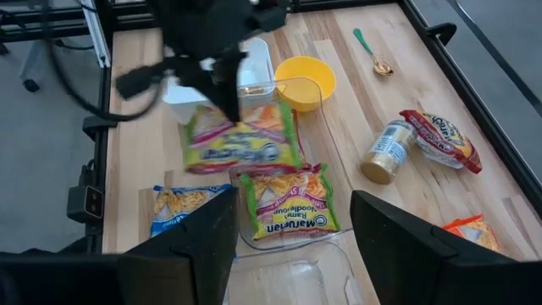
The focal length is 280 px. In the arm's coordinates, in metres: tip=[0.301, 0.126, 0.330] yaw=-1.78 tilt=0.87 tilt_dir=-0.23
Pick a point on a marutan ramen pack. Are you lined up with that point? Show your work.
Marutan ramen pack: at (288, 202)
Spot straight below the gripper: (271, 278)
Gap right in the picture ≈ 0.023 m
Gap up in the picture ≈ 0.099 m
Picture right, in the arm's axes = (cos(yaw), sin(yaw)) = (cos(-1.78), sin(-1.78)) = (-0.208, -0.978)
Picture up, in the arm's axes = (-sin(yaw), cos(yaw)) = (0.978, -0.208)
Move = gap right · picture right + gap up · picture up = 0.023 · (-0.208, -0.978) + 0.099 · (0.978, -0.208) = (0.092, -0.043) m
Goal = tip + move = (0.301, 0.126) + (0.092, -0.043) = (0.393, 0.083) m
Distance to move = √(0.092² + (-0.043)²) = 0.102 m
Lined up (within 0.02 m)? 0.102 ≥ 0.02, so no
